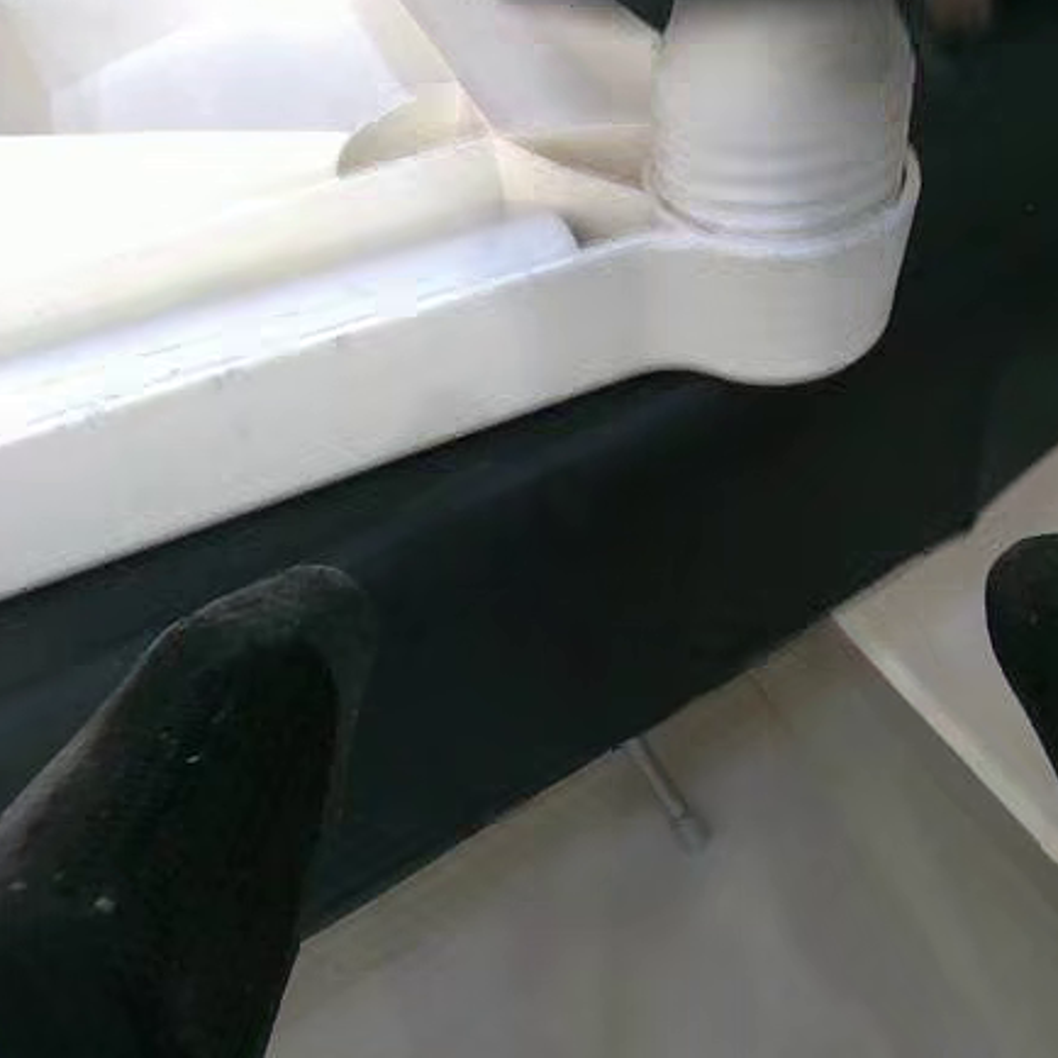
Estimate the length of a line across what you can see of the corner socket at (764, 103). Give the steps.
Actual size: about 4.5 cm
Edges: (656, 103), (910, 103)
Size in pixels = 910 - 656 = 254 px
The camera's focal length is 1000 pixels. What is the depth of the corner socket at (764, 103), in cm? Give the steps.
Depth = focal length * actual size / size in pixels = 1000 * 4.5 / 254 = 17.7 cm
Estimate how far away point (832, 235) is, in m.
0.19
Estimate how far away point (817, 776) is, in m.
0.86
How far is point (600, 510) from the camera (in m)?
0.22
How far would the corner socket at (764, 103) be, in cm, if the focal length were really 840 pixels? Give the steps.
Depth = focal length * actual size / size in pixels = 840 * 4.5 / 254 = 14.9 cm
